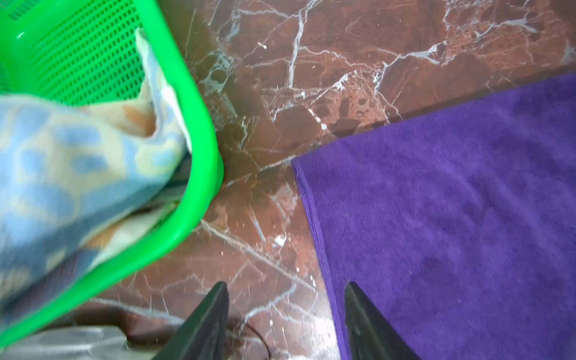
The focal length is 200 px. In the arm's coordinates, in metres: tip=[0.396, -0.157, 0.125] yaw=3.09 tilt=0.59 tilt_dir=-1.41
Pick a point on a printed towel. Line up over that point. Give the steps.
Printed towel: pixel (62, 162)
Spot straight below the gripper: (300, 244)
Offset right in the image ≈ -0.107 m
Offset up in the image ≈ 0.059 m
Image right, in the arm's axes = (cos(yaw), sin(yaw)) = (cos(3.09), sin(3.09)) = (-0.999, 0.052)
Image up, in the arm's axes = (-sin(yaw), cos(yaw)) = (-0.052, -0.999)
Move = offset right × image right + offset up × image up = -0.107 × (-0.999, 0.052) + 0.059 × (-0.052, -0.999) = (0.104, -0.065) m
New position = tip + move = (0.396, -0.157) + (0.104, -0.065) = (0.500, -0.222) m
Distance to move = √(0.104² + (-0.065)²) = 0.123 m
Lined up before the move (within 0.02 m)? 0.123 ≥ 0.02, so no
